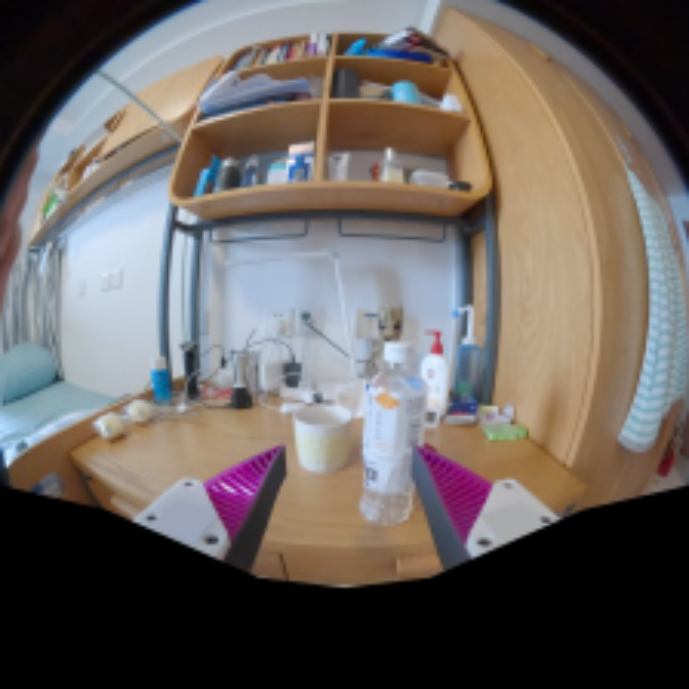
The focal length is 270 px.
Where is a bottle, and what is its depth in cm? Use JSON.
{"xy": [392, 441], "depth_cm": 22.8}
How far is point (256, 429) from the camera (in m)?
0.50
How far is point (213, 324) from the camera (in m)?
0.81
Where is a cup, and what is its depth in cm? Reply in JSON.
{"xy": [321, 438], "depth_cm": 34.8}
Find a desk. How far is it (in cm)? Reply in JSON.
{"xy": [186, 462], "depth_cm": 34.7}
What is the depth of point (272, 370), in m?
0.69
